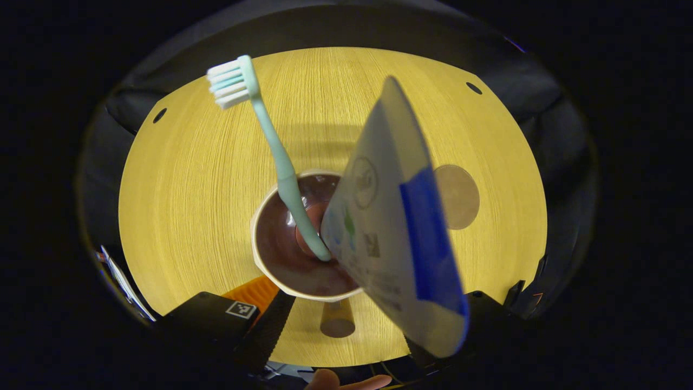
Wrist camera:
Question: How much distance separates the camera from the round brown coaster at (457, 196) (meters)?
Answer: about 0.234 meters

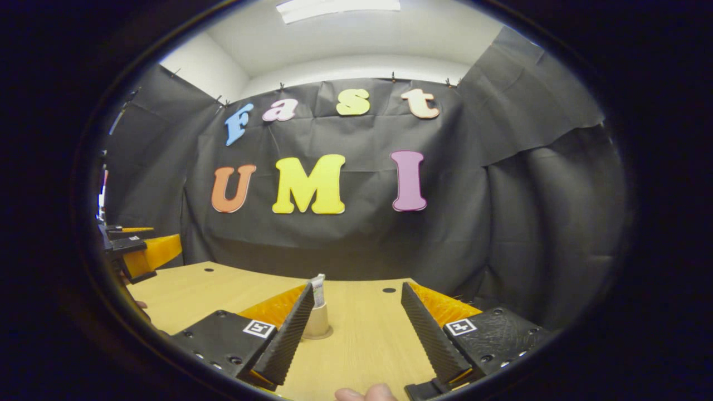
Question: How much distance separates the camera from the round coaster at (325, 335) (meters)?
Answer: about 0.304 meters

